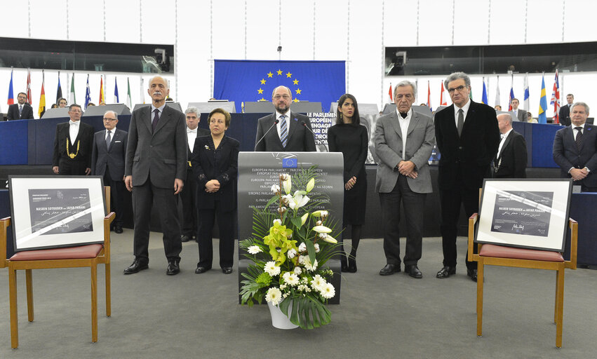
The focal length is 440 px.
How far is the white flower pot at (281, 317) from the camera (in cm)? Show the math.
Edges: (268, 303), (298, 327)
Actual size ≈ 21.7 cm
Apparent size = sqrt((298 - 268)^2 + (327 - 303)^2) = 38 px
Depth = focal length * actual size / apparent size = 440 * 21.7 / 38 = 251.3 cm
